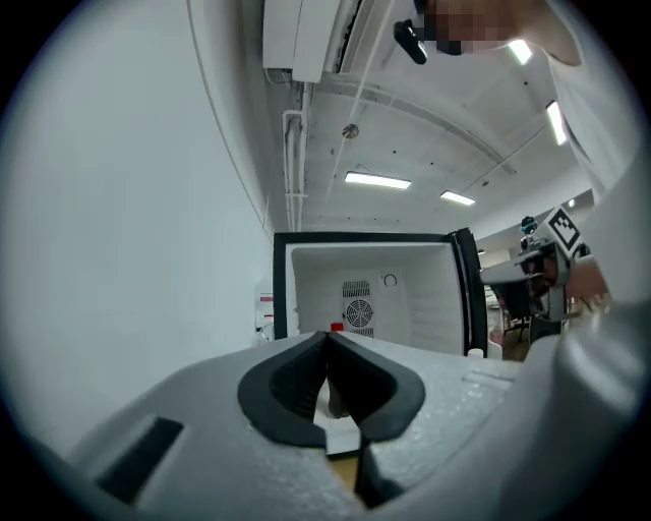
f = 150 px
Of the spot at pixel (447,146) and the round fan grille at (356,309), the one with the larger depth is the spot at pixel (447,146).
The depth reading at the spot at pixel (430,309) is 365 millimetres.
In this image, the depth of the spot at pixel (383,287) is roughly 487 millimetres.
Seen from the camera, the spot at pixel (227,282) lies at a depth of 968 millimetres.
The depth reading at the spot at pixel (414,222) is 5197 millimetres.
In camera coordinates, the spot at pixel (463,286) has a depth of 283 millimetres.
